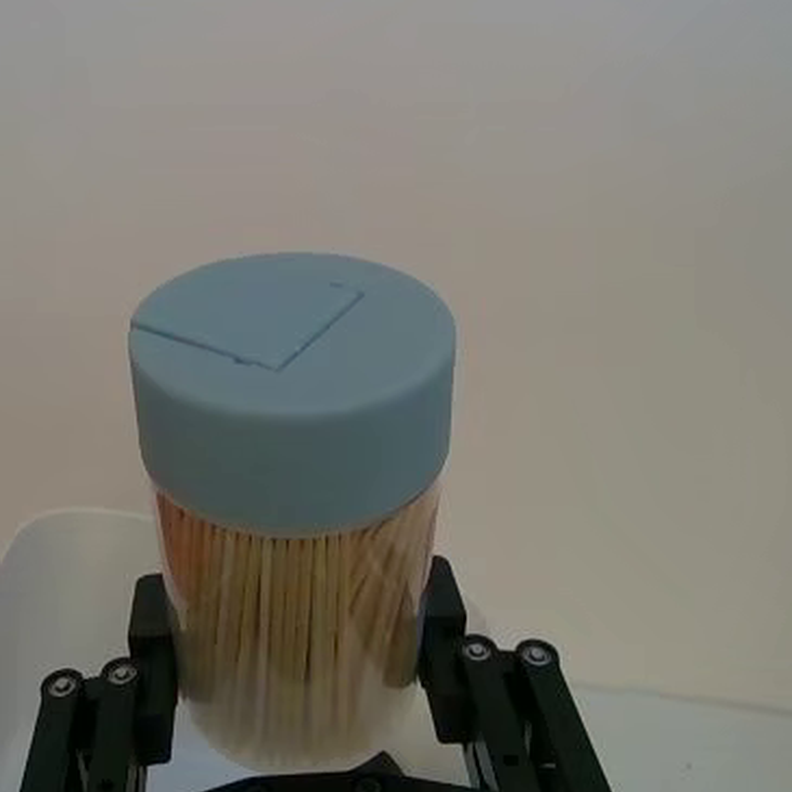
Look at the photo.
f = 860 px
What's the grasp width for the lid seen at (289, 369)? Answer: Width-wise, the lid seen at (289, 369) comes in at 4.1cm.
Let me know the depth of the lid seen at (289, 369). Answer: The lid seen at (289, 369) appears at a camera distance of 10.6cm.
